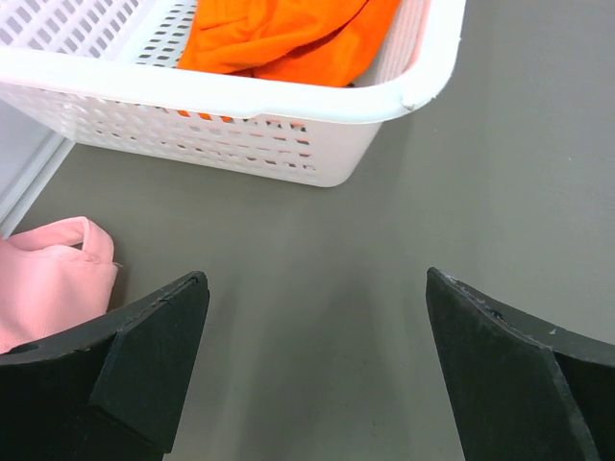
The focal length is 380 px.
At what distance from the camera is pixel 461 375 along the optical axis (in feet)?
0.366

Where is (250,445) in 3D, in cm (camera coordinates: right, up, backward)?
(-2.8, -9.6, -16.7)

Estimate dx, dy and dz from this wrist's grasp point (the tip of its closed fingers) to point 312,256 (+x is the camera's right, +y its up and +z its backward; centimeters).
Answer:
(-0.1, 0.5, -6.1)

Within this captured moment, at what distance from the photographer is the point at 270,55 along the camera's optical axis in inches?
8.82

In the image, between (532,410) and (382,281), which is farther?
(382,281)

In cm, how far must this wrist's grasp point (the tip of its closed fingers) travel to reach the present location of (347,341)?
5.5

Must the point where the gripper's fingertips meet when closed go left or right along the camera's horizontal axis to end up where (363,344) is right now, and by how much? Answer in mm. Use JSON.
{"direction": "right", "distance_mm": 25}

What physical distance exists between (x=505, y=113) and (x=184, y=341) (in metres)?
0.246

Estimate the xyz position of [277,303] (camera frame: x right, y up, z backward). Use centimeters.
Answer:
(-1.9, -3.8, -19.8)

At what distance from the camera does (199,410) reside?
175 millimetres

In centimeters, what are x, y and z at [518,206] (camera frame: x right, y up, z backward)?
(12.1, 1.5, -21.9)

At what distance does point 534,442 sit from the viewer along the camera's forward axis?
2.95 inches

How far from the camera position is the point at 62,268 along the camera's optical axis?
0.578 feet

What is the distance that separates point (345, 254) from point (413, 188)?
61 millimetres

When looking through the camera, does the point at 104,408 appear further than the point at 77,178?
No

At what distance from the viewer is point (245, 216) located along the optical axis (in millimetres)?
224

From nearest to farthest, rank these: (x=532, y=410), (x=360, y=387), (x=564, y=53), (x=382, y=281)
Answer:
1. (x=532, y=410)
2. (x=360, y=387)
3. (x=382, y=281)
4. (x=564, y=53)

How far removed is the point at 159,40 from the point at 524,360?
1.081 feet

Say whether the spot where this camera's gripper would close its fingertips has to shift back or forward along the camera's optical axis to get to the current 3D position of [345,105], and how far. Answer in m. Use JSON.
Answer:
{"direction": "back", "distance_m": 0.031}

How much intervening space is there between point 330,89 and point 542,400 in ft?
0.330

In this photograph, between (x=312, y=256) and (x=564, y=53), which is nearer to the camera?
(x=312, y=256)

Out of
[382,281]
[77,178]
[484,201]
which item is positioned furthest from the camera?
[77,178]

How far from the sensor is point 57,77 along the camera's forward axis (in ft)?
0.441

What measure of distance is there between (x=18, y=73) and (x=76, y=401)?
13.0 cm

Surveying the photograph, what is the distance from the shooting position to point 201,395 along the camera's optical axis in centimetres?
17.8

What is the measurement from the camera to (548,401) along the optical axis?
0.229ft

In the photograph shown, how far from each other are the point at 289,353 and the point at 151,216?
118 millimetres
